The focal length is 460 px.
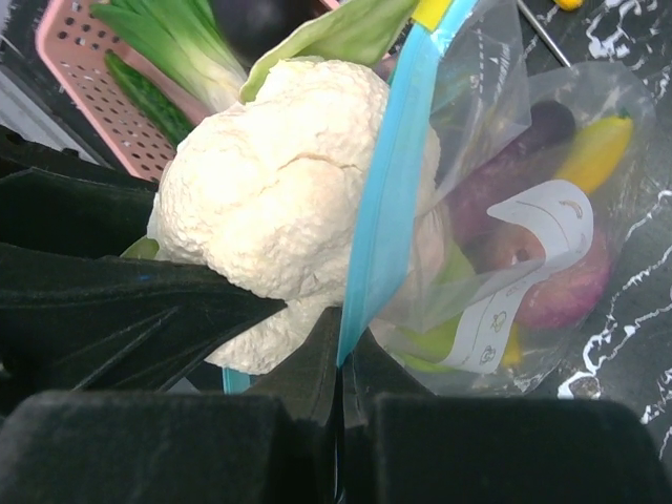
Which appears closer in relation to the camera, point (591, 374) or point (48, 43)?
point (591, 374)

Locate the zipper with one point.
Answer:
[389,201]

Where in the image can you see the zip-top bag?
(499, 74)

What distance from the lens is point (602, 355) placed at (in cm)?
32.8

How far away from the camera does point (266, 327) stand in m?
0.153

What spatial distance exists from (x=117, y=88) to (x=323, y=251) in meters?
0.419

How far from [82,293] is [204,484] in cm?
9.5

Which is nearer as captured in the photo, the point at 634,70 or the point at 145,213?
the point at 145,213

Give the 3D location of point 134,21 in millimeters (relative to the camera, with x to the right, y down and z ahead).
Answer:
(-166, -191, 379)

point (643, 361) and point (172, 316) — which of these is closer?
point (172, 316)

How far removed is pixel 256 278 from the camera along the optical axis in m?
0.128

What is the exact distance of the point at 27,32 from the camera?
53.9cm

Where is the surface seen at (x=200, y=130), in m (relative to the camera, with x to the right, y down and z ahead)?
(-0.039, -0.035, 0.131)

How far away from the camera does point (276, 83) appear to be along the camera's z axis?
13.6cm

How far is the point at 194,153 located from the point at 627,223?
0.993 ft

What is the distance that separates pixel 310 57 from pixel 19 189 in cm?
9.4

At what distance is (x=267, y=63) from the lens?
0.145 metres

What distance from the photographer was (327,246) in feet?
0.416

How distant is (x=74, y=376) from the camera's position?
126 millimetres
